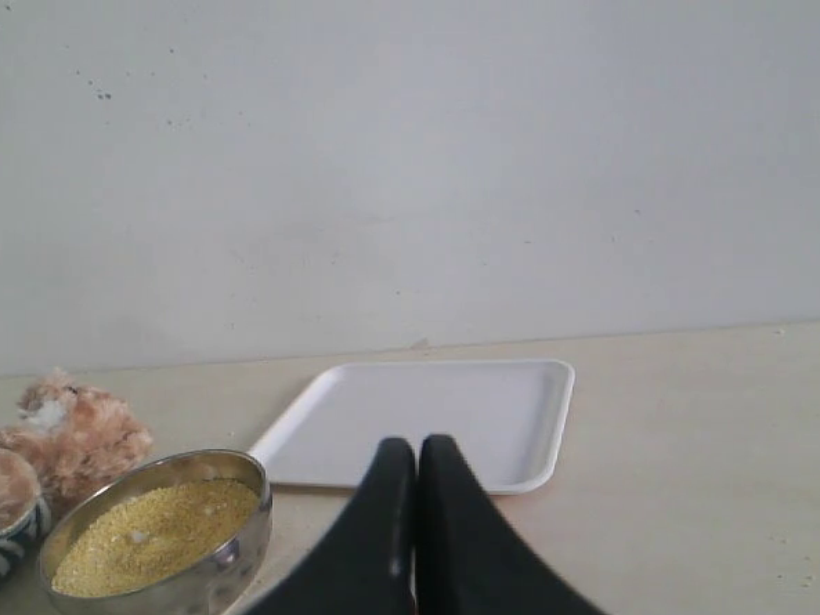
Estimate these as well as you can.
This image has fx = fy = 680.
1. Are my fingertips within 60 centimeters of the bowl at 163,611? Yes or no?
yes
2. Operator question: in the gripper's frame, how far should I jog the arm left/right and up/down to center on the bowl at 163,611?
13.8 centimeters left, then 21.9 centimeters down
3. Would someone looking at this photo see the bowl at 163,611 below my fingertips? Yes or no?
yes
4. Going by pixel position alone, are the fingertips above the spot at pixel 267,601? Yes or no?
yes
